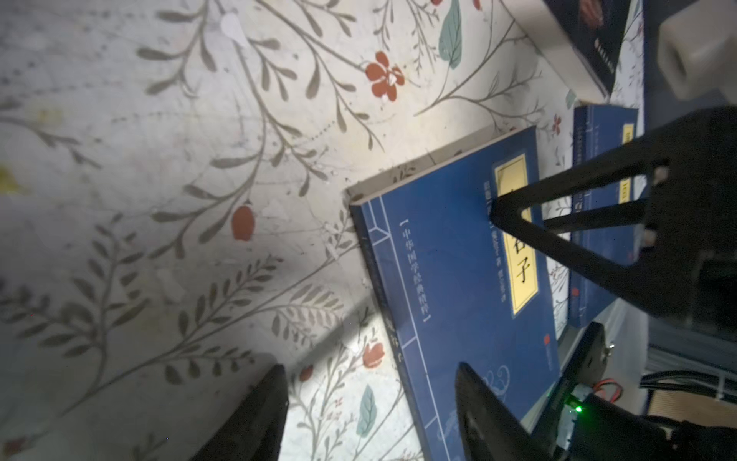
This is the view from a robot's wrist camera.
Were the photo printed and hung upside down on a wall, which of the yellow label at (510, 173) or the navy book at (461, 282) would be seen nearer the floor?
the yellow label

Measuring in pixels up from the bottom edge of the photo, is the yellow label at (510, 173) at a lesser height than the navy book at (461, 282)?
no

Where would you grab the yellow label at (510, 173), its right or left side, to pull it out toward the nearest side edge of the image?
right

